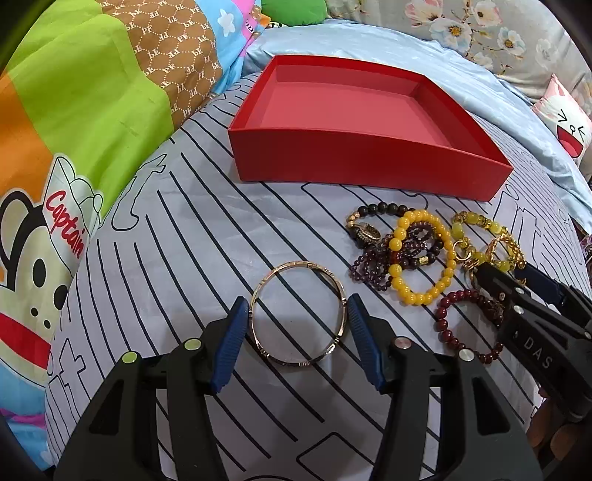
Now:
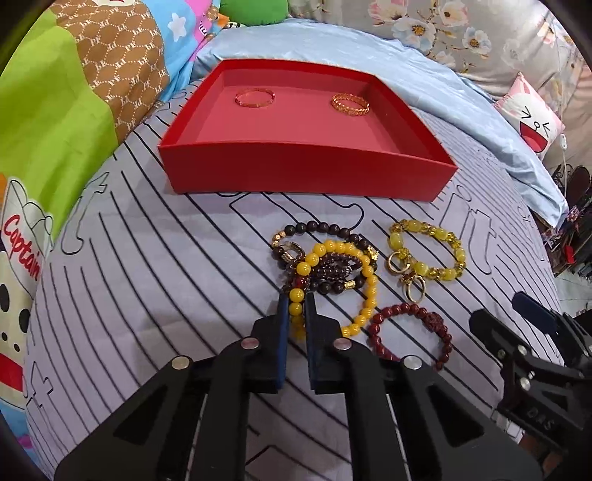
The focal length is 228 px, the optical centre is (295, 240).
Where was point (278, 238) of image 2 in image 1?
[353, 218]
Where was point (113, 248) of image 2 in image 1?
[174, 224]
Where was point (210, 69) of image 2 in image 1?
[261, 65]
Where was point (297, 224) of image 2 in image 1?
[369, 205]
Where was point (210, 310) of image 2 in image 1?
[283, 288]
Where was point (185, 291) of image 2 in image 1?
[256, 267]
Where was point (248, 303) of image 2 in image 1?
[324, 283]
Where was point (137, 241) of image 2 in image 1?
[202, 218]
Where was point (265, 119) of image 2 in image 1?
[326, 112]
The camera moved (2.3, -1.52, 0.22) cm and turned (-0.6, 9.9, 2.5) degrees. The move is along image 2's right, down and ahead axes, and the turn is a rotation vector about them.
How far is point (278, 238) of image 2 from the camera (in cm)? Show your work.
Match in image 1: (353, 218)
Lens distortion: small
With the camera's turn undone = (353, 218) rotated by (0.6, -9.9, -2.5) degrees = (311, 215)
Parallax in x = 311 - 278 = 33 px
Pixels from centre = 311 - 295 = 16 px
Depth = (focal length × move right - pixels from centre × move ahead) / parallax = (228 × 2.3 - 16 × 0.22) / 33 = (524.4 - 3.52) / 33 = 520.88 / 33 = 15.8 cm
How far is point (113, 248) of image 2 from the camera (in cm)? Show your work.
Match in image 1: (174, 224)
Lens distortion: too large to triangulate
Depth by eye ≈ 13.5 cm
